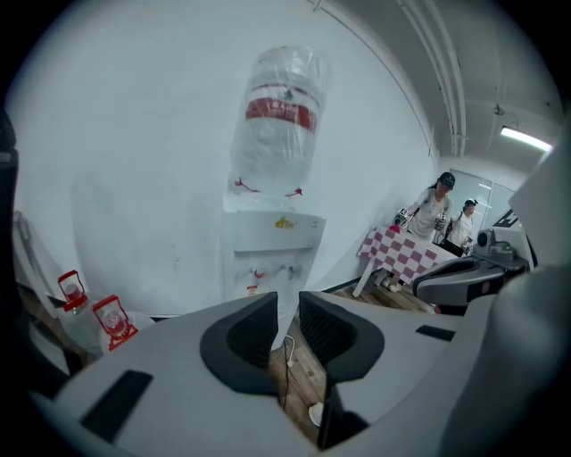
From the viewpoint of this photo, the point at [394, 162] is 90.7 centimeters away.
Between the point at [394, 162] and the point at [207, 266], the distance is 153.4 centimeters.
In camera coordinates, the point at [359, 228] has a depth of 100.6 centimeters.
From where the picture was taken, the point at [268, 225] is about 30.3 centimeters away.
